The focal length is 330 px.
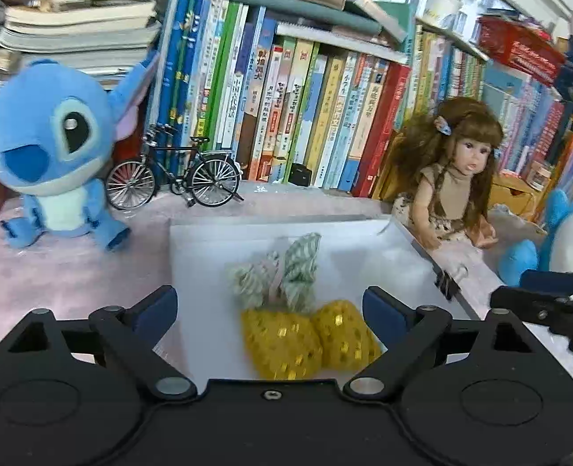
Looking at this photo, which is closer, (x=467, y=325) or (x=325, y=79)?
(x=467, y=325)

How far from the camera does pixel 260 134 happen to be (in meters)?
0.461

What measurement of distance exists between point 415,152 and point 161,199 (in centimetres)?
36.2

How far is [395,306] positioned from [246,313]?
18.8 centimetres

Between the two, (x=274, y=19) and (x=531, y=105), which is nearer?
(x=274, y=19)

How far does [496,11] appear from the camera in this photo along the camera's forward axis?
50.2 centimetres

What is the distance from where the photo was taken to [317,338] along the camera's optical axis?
26.0 cm

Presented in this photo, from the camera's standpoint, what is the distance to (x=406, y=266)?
0.403m

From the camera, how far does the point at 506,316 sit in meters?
0.084

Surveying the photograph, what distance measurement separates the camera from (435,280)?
376 mm

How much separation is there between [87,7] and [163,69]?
0.418 ft

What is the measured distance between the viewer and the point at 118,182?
35.6 centimetres

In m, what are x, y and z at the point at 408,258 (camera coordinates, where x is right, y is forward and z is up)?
(0.159, 0.409, -0.034)

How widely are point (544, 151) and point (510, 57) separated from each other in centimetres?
26.7

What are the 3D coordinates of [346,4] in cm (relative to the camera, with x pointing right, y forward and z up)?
(8.7, 37.1, 31.2)

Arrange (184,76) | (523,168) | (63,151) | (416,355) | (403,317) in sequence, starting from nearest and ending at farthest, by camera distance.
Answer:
(416,355) → (403,317) → (63,151) → (184,76) → (523,168)

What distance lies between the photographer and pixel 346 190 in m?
0.564

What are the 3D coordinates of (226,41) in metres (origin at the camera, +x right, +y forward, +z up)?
(-0.074, 0.360, 0.238)

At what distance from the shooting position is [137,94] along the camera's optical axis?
290mm

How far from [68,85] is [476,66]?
650mm

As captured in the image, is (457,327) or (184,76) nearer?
(457,327)

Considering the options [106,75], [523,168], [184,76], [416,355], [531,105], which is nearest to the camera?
[416,355]

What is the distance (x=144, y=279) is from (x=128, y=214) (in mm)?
110
